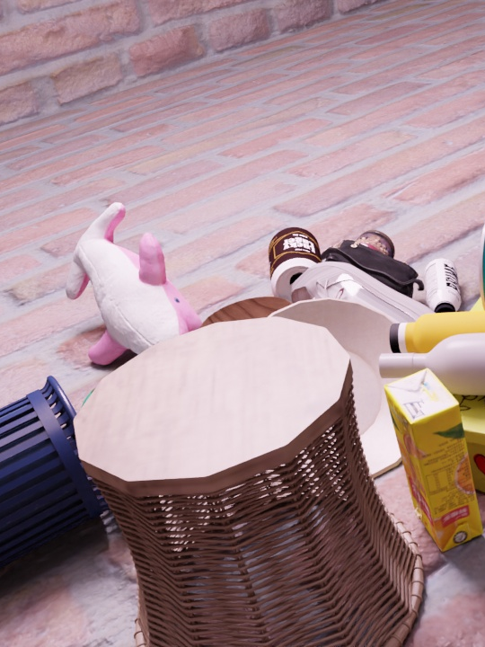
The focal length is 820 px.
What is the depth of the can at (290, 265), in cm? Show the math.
Edge pixels: (291, 227), (291, 302)
Actual size ~ 9.9 cm
Size in pixels = 302 - 227 = 75 px
Depth = focal length * actual size / size in pixels = 820 * 9.9 / 75 = 108.2 cm
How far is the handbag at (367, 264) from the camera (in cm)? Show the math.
Edge pixels: (326, 249), (422, 289)
Actual size ~ 12.4 cm
Size in pixels = sqrt((422 - 326)**2 + (289 - 249)**2) = 104 px
Depth = focal length * actual size / size in pixels = 820 * 12.4 / 104 = 97.8 cm
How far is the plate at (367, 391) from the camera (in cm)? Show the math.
Edge pixels: (295, 303), (400, 465)
Actual size ~ 18.4 cm
Size in pixels = sqrt((400 - 295)**2 + (465 - 303)**2) = 193 px
Depth = focal length * actual size / size in pixels = 820 * 18.4 / 193 = 78.2 cm
